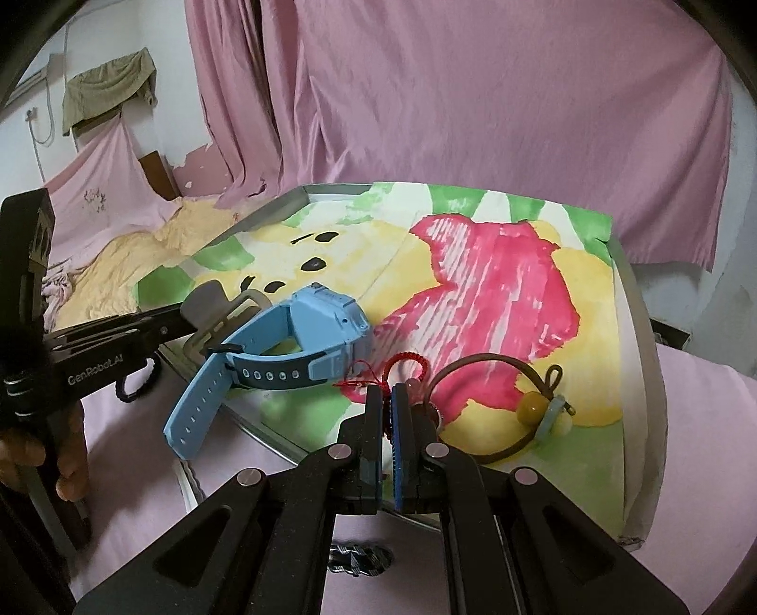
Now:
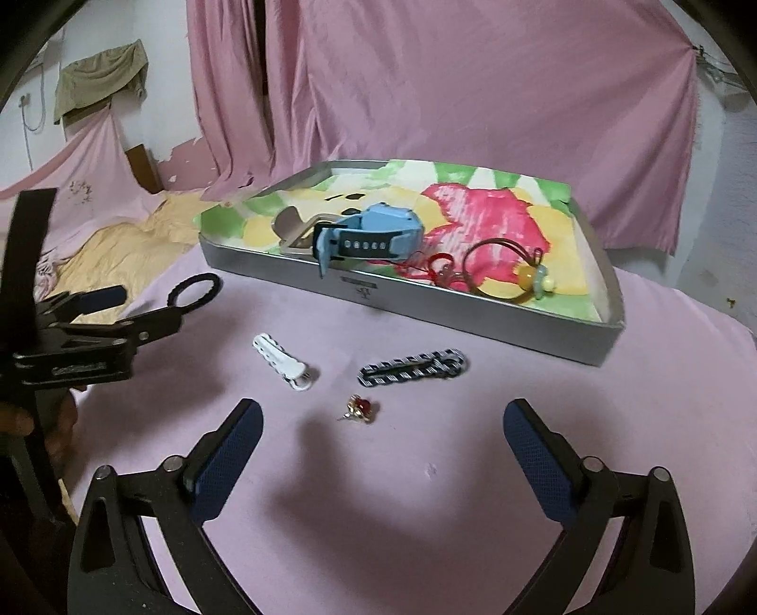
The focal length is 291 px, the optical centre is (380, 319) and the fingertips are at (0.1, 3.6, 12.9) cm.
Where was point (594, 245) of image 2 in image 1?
[639, 318]
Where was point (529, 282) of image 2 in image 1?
[533, 418]
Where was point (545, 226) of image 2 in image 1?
[575, 284]
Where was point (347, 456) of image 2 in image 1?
out of view
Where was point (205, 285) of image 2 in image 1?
[147, 371]
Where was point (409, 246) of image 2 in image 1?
[342, 367]
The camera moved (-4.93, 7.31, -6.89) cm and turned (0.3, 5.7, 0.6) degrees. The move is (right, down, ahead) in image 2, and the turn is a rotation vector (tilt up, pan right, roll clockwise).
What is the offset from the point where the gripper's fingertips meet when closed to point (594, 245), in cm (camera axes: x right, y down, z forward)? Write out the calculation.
In image 1: (639, 318)
Lens distortion: too large to triangulate
Estimated depth ≈ 20.1 cm
Right of the camera ≈ 19.1 cm
Down from the camera ≈ -6.5 cm
From the fingertips = (right, down, depth) − fingertips = (19.1, -6.5, 20.1) − (0.1, 3.6, 12.9) = (19.0, -10.1, 7.2) cm
Is that point where the fingertips would close? no
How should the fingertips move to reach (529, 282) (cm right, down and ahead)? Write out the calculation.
In image 1: (533, 418)
Lens distortion: too large to triangulate
Estimated depth ≈ 19.0 cm
Right of the camera ≈ 10.8 cm
Down from the camera ≈ -2.6 cm
From the fingertips = (right, down, depth) − fingertips = (10.8, -2.6, 19.0) − (0.1, 3.6, 12.9) = (10.7, -6.2, 6.1) cm
Is that point where the fingertips would close? no
